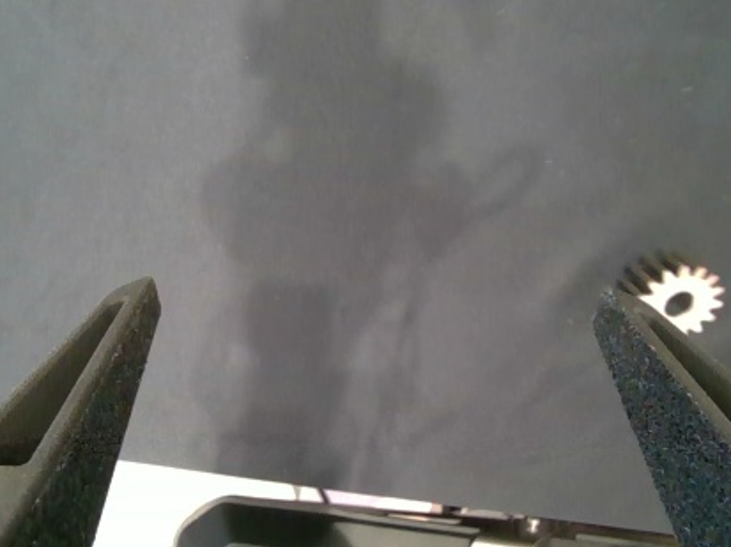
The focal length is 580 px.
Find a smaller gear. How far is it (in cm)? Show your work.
Position in the image: (673, 285)
Endpoints: (639, 261), (714, 314)
Size in pixels = sqrt((714 - 639)^2 + (314 - 261)^2) = 92 px
True size: about 4.5 cm
Distance = focal length * true size / size in pixels = 580 * 4.5 / 92 = 28.4 cm
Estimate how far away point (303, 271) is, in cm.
31.1
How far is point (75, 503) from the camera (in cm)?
8.3
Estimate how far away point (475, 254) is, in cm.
30.6
